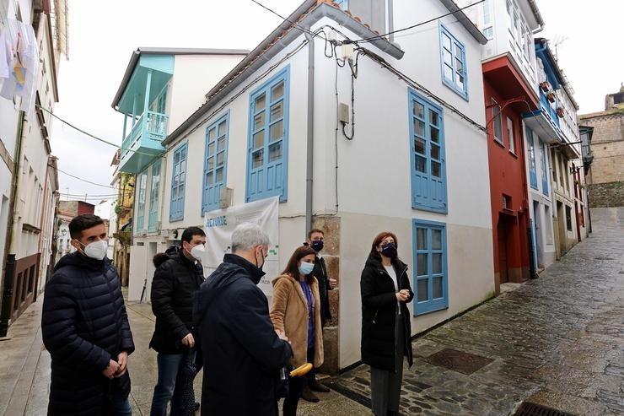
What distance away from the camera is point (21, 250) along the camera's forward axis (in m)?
8.64

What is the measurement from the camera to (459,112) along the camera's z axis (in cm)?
830

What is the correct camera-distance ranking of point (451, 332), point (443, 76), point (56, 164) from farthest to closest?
point (56, 164)
point (443, 76)
point (451, 332)

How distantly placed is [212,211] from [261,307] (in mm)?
6396

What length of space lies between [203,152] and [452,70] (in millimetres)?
6967

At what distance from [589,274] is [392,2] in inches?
427

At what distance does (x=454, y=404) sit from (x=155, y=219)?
11.1 m

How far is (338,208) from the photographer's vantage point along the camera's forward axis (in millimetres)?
5082

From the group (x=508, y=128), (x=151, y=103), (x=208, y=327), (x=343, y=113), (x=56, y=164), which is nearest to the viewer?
(x=208, y=327)

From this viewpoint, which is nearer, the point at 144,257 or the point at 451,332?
the point at 451,332

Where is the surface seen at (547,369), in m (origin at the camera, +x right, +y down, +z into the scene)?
(3.33, 2.27, 4.63)

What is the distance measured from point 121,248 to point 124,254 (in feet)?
7.41

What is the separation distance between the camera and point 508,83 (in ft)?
34.0

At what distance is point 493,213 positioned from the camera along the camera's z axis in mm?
9305

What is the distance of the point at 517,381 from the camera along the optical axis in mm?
4320

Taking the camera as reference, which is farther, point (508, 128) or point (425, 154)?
point (508, 128)

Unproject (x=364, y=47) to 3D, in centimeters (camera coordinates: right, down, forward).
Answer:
(96, -290, 595)

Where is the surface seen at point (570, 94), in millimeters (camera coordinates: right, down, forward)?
(15797, -6907, 20047)

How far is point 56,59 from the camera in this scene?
1225 cm

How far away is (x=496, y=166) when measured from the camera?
32.1 ft

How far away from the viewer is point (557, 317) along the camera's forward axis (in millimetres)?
6973

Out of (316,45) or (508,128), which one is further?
(508,128)

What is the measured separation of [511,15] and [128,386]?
13.7 m
